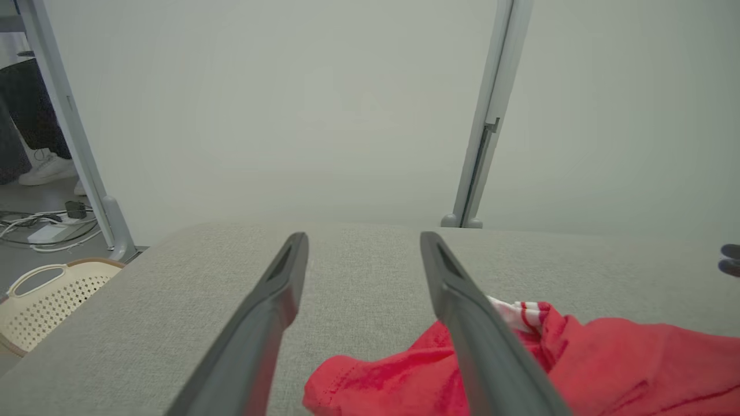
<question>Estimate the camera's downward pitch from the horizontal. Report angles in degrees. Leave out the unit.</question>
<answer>22</answer>
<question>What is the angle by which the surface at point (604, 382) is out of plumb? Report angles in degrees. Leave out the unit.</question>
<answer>68</answer>
